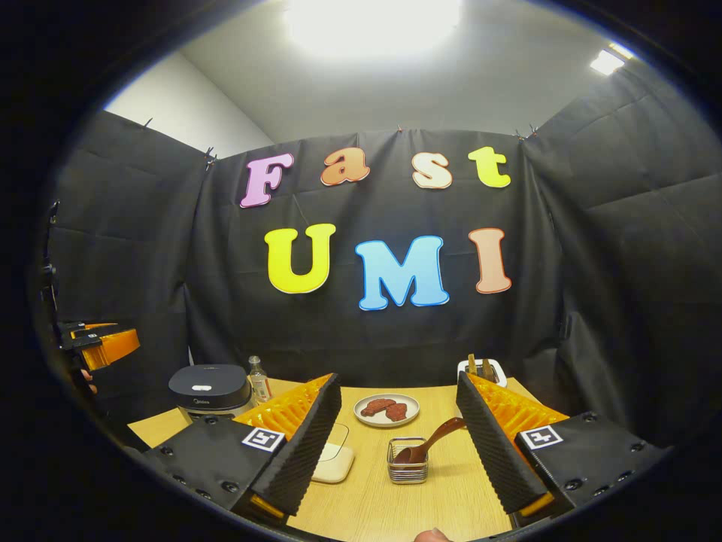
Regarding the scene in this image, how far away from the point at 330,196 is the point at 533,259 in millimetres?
973

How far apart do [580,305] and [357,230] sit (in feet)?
3.396

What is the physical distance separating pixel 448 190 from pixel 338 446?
1.146m

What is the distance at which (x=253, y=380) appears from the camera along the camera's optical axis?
70.0 centimetres

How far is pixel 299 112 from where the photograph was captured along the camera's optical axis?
2.083 meters

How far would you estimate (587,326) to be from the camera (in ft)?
2.076

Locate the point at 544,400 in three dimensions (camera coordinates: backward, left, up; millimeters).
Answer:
(-693, -778, -664)

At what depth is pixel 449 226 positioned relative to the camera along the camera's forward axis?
97.4 centimetres

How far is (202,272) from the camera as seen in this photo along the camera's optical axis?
1010mm

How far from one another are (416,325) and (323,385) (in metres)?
0.879

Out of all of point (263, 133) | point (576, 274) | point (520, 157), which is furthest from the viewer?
point (263, 133)

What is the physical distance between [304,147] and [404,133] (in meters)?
0.534

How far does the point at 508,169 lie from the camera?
96.9cm

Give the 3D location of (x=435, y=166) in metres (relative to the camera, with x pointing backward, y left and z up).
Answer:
(-1.032, -0.340, 0.573)

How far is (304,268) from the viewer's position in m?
1.029

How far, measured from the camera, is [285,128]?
2.329 m

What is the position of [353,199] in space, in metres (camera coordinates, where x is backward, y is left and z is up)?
(-1.058, 0.043, 0.362)

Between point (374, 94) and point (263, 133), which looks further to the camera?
point (263, 133)

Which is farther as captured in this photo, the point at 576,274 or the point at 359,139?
the point at 359,139

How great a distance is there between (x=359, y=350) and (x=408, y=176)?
90.5cm

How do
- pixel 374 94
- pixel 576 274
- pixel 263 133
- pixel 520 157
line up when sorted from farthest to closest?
1. pixel 263 133
2. pixel 374 94
3. pixel 520 157
4. pixel 576 274

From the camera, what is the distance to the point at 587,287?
64.5cm

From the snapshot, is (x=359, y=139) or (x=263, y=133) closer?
(x=359, y=139)
